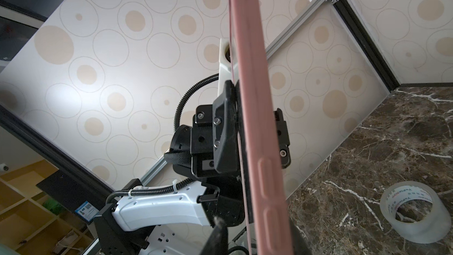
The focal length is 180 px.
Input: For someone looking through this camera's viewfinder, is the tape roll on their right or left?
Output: right
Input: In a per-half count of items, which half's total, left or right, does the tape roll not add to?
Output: left
